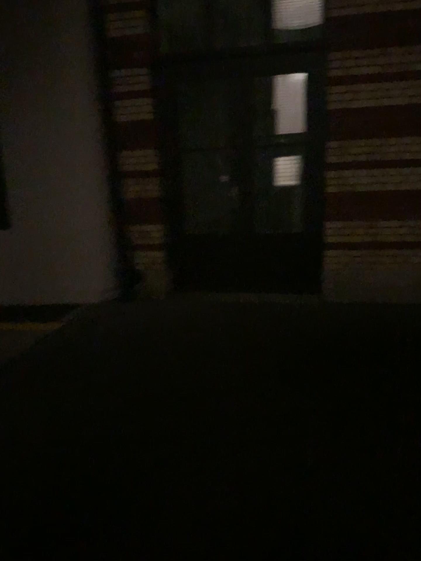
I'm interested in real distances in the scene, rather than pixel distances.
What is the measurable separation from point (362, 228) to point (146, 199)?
2.22 m

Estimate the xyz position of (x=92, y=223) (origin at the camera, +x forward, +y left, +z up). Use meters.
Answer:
(5.00, 1.25, 0.54)

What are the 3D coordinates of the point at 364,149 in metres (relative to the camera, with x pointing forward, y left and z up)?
(4.42, -1.46, 1.18)

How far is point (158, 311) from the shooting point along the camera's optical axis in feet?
15.4

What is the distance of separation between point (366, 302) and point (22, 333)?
331 cm

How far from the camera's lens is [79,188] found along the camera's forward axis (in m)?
4.92

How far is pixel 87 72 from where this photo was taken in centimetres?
466

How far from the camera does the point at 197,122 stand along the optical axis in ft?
16.2

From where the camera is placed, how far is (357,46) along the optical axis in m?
4.26

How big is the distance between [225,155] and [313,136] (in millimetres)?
922

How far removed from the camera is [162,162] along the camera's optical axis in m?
4.97

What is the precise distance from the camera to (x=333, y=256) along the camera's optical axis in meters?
4.72

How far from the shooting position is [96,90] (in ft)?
15.5

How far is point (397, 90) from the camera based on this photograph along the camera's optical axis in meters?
4.22

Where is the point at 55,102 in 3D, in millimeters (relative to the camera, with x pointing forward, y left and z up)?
(4723, 1559, 1727)

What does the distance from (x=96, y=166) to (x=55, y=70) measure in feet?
3.28
